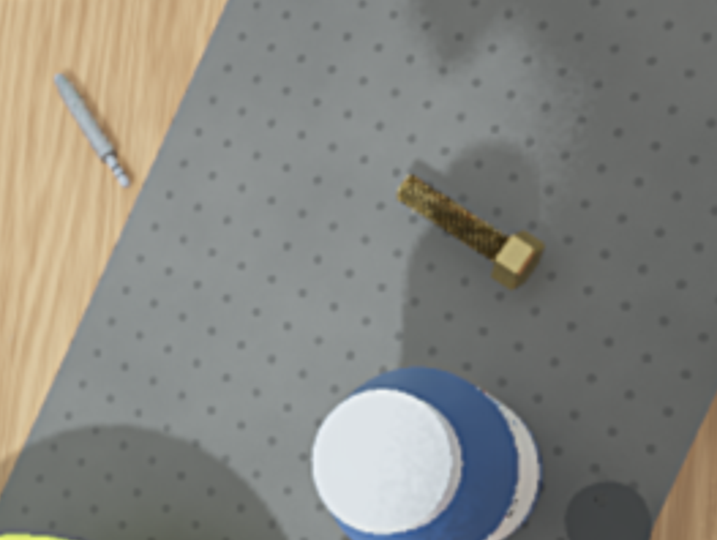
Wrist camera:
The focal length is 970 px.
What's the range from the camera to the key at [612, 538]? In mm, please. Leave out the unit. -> 284
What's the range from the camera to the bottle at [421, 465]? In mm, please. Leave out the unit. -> 199
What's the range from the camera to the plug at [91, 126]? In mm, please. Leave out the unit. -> 364
